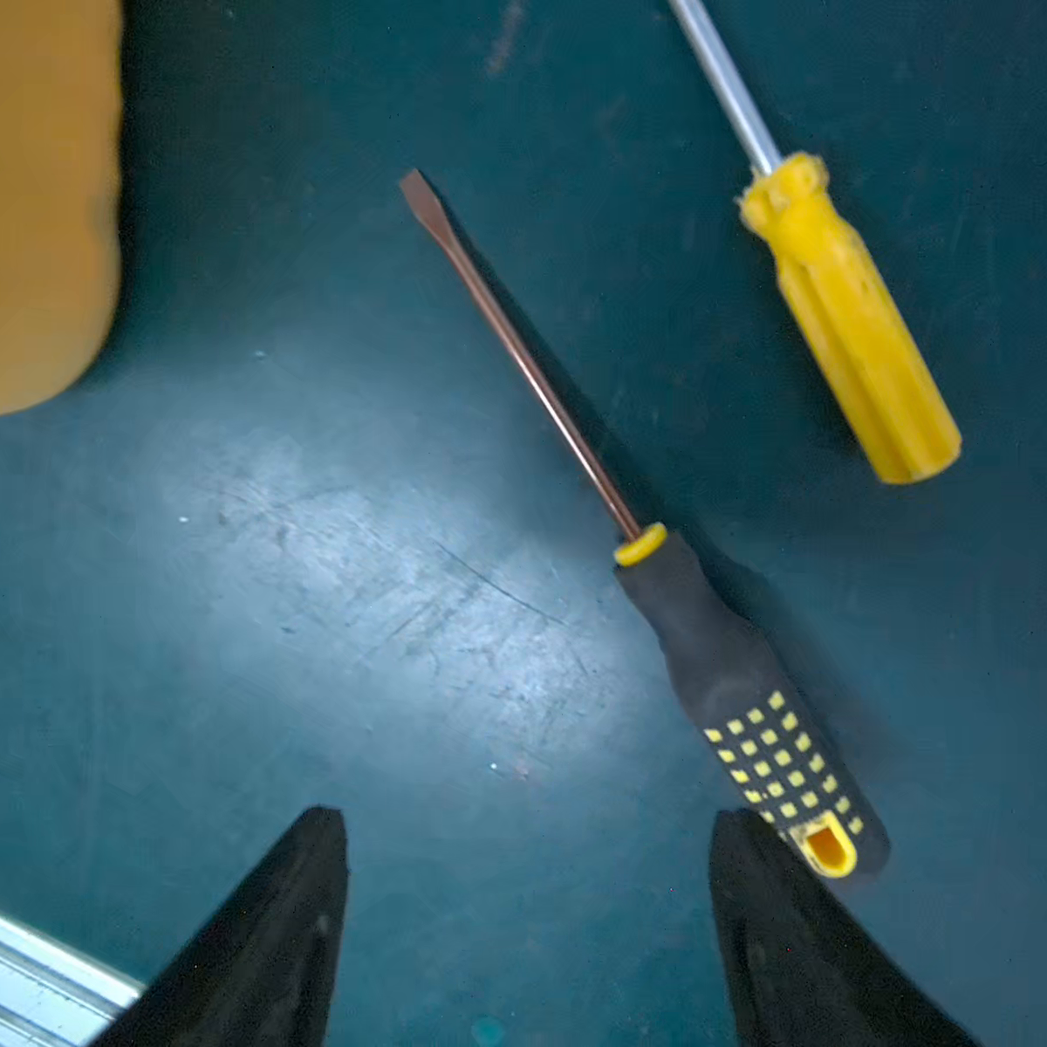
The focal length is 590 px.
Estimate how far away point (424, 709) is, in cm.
17.4
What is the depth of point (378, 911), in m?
0.193
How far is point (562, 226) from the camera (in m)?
0.142
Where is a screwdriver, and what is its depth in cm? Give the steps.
Position in the image: (739, 695)
Endpoints: (404, 194), (859, 878)
Size in the image = sqrt((859 - 404)^2 + (878 - 194)^2) = 822 px
True size: about 18.9 cm
Depth = focal length * true size / size in the image = 590 * 18.9 / 822 = 13.6 cm
